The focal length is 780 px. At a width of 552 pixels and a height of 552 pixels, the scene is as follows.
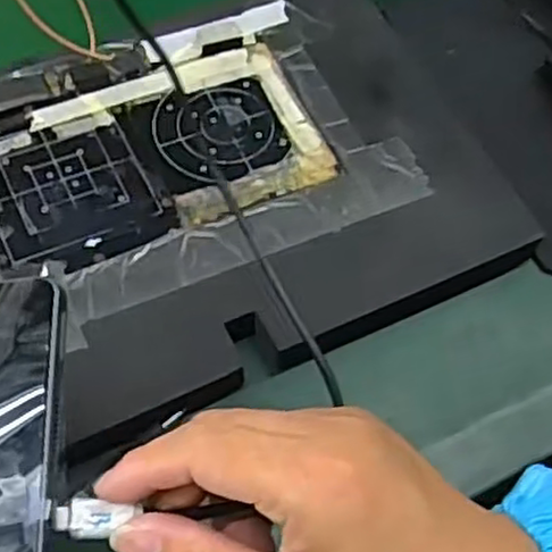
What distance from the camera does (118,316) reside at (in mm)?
436

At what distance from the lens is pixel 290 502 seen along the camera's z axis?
0.749 feet

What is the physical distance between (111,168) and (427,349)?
21.9 cm

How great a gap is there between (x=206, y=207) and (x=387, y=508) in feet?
0.91

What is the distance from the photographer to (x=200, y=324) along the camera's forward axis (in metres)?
0.44

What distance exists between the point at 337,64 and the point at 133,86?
0.441 ft

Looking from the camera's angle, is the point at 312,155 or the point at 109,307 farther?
the point at 312,155

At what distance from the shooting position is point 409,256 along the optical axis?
458 mm

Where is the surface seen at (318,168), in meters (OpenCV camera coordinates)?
(0.026, -0.065, 0.493)

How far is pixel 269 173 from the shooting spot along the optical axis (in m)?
0.49

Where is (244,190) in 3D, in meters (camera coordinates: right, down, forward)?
(-0.019, -0.051, 0.481)

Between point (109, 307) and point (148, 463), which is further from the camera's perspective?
point (109, 307)

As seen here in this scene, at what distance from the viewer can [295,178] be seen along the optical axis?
0.49m

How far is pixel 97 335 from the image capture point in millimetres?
429

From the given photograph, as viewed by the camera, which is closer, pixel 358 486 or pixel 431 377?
pixel 358 486

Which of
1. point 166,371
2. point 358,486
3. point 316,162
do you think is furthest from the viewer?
point 316,162

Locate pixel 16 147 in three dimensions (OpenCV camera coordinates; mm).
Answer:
(-157, -77, 491)

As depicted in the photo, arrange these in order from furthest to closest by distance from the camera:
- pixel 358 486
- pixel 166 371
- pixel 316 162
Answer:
pixel 316 162
pixel 166 371
pixel 358 486

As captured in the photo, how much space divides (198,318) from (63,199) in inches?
4.40

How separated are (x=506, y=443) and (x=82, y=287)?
0.25 meters

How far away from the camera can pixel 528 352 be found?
0.46 metres

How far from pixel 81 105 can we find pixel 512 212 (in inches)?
10.90

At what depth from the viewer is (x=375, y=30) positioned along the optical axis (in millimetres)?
556
